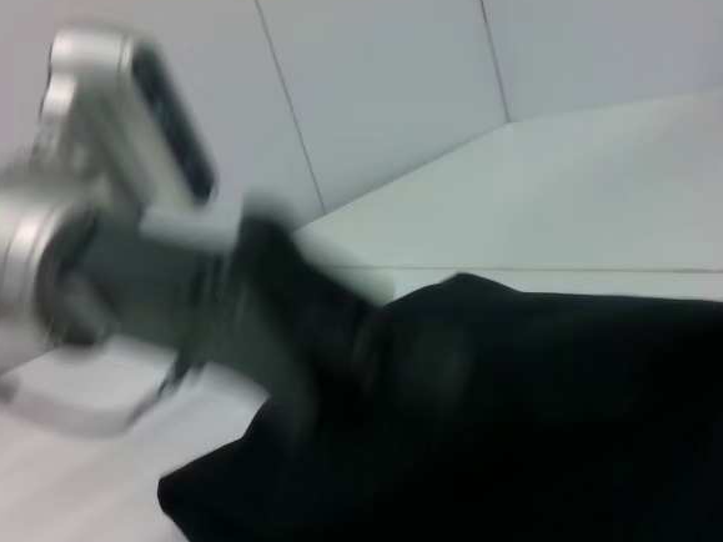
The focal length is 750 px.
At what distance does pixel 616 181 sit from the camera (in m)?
0.738

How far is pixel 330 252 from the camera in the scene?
31.94 inches

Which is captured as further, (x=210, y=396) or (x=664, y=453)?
(x=210, y=396)

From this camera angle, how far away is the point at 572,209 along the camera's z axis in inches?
27.35

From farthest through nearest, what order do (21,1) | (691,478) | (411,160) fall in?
(411,160)
(21,1)
(691,478)

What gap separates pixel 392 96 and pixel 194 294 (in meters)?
0.857

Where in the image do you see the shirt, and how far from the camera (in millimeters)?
[536,426], 355 millimeters

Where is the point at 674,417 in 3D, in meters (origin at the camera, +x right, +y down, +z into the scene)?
(0.137, 0.064, 0.332)

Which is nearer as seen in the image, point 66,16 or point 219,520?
point 219,520

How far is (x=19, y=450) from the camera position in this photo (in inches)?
21.41

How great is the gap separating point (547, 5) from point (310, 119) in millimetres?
413

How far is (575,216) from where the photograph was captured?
671mm

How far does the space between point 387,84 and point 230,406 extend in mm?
705

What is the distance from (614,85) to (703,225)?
0.620m

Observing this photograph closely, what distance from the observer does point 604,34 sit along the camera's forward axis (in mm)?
1091

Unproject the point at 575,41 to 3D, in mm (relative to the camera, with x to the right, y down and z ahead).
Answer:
(319, -342, 1126)

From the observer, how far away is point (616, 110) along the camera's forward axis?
1.103 m

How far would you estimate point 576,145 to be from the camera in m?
0.956
